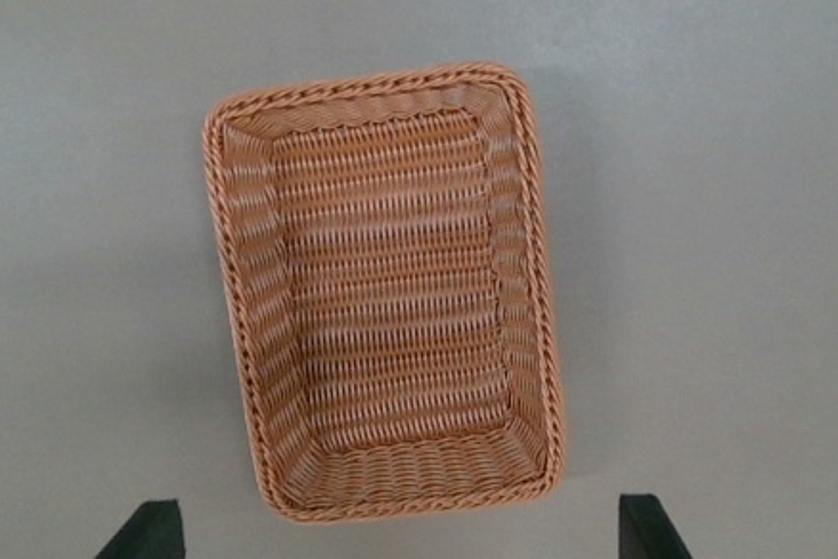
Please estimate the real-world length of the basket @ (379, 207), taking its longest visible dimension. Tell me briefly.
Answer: Roughly 0.342 m at its longest.
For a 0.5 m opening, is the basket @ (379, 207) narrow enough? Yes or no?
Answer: Yes
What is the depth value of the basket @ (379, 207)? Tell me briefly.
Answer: 0.607 m from the camera.
